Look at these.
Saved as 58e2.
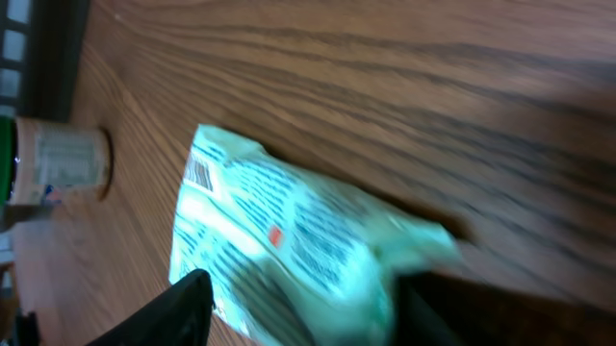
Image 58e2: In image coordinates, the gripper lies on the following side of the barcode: right.
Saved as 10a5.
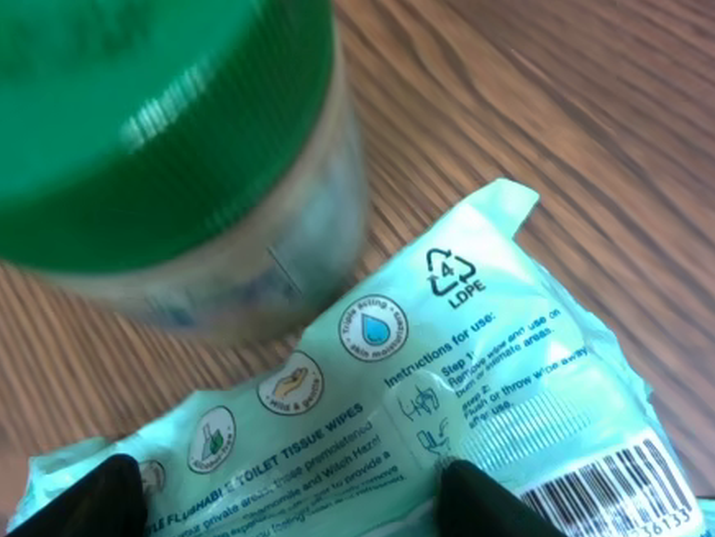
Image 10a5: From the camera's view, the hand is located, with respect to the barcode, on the left.
